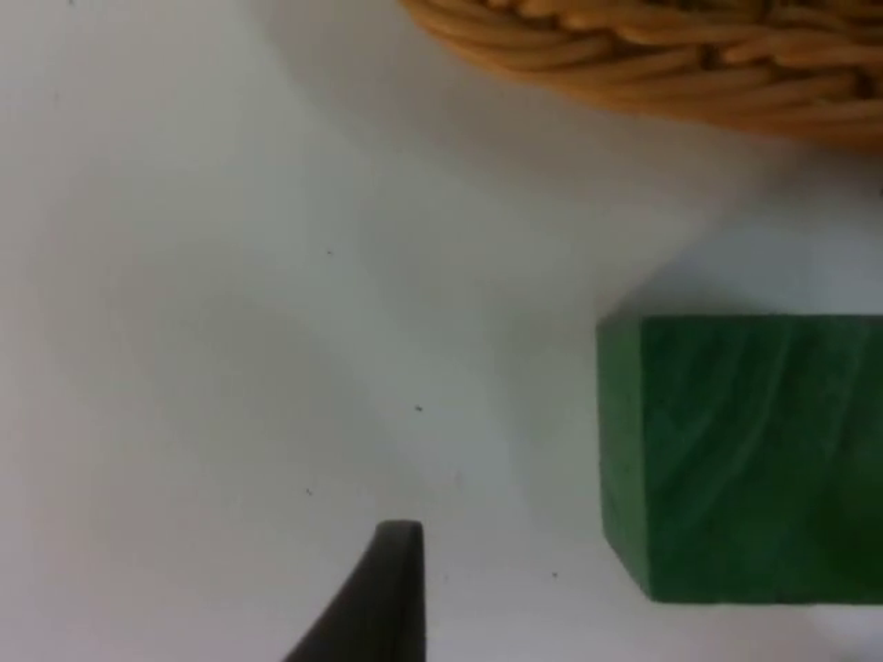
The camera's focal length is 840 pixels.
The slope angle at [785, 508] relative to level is 2°.
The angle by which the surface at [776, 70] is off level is 5°.
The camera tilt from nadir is 4°.
